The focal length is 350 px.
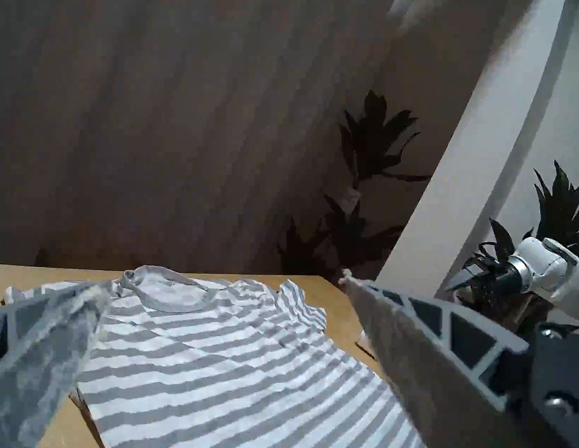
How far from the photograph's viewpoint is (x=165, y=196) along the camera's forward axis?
1286mm

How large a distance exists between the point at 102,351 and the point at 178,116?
0.959 m

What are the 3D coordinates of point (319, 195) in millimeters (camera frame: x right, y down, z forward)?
(187, -160, 2045)

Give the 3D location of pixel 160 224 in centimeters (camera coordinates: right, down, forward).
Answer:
(-50.7, 0.8, 132.7)

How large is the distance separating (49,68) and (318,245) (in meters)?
1.402

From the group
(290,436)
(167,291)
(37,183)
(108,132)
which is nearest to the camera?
(290,436)

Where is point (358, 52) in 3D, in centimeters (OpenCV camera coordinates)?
(37.6, -87.8, 173.3)

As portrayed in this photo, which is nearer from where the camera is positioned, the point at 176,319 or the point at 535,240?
the point at 176,319

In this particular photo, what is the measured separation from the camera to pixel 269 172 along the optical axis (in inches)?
64.84

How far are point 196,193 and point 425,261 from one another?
0.908 m

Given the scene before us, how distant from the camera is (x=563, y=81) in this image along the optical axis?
1513 mm

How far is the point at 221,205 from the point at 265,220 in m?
0.336

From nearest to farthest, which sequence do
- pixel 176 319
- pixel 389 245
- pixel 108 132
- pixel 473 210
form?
pixel 176 319
pixel 108 132
pixel 473 210
pixel 389 245

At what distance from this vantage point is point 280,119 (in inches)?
60.24

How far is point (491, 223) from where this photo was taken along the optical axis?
4.737 feet

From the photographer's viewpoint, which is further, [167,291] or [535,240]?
[535,240]

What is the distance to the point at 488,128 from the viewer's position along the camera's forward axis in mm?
1208

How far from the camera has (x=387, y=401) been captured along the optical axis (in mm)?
619

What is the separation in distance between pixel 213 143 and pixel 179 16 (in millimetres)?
485

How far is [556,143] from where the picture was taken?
1523 mm

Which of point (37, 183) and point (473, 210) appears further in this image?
point (473, 210)

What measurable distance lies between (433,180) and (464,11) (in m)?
1.216

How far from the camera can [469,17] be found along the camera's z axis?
5.826 feet
